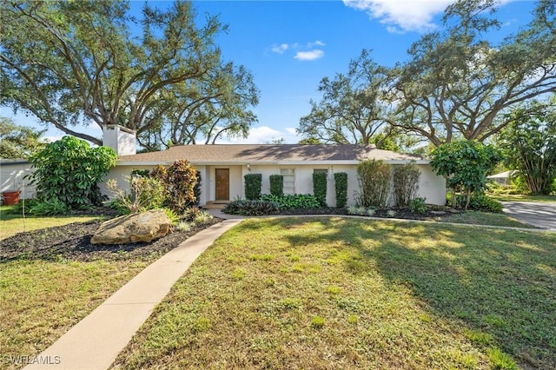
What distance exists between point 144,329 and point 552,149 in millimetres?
29585

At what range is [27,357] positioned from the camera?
2.31 meters

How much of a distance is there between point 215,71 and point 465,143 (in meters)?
15.6

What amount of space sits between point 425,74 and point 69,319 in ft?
67.2

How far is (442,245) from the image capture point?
5.57m

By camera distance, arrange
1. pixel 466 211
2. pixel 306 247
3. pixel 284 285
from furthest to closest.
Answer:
pixel 466 211 > pixel 306 247 > pixel 284 285

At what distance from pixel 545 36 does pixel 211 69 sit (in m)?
20.5

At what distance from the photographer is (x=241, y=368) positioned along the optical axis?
2.11 meters

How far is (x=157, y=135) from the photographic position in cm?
2753

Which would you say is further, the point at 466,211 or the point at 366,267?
the point at 466,211

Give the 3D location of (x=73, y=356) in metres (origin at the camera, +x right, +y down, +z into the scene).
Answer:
(-1.98, 1.66, 2.30)

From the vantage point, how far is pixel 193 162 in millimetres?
11719

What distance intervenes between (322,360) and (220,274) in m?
2.24

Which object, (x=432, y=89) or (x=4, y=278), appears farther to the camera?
(x=432, y=89)

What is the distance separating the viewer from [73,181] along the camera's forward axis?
10.3m

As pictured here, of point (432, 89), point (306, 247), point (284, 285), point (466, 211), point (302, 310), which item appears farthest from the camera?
point (432, 89)

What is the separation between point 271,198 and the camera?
11.5 metres

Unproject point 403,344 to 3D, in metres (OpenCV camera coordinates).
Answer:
(1.26, 1.60, 2.37)

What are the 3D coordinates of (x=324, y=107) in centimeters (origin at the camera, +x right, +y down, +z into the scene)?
(455, -761, 2320)

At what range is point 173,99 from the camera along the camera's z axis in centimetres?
2072

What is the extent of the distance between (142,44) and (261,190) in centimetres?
1286

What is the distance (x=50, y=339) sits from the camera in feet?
8.32
